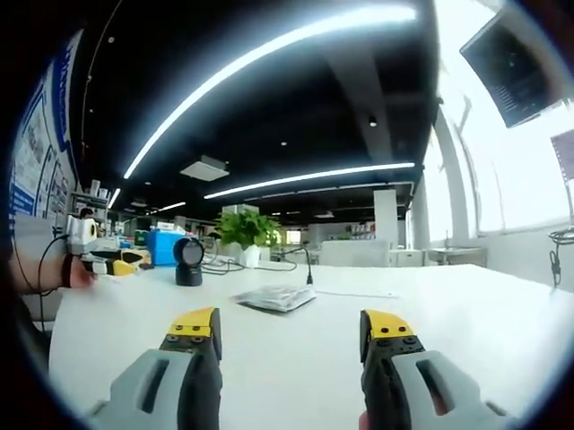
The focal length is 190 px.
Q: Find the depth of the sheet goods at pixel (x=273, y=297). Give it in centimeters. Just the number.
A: 36.9
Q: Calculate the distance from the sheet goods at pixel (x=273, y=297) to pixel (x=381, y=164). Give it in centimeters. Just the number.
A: 399.1
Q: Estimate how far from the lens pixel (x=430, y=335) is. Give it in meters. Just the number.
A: 0.181
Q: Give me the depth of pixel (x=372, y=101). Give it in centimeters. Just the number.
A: 205.2
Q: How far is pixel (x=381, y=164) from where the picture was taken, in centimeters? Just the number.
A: 364.4
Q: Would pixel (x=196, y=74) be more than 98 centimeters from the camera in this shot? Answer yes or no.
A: Yes
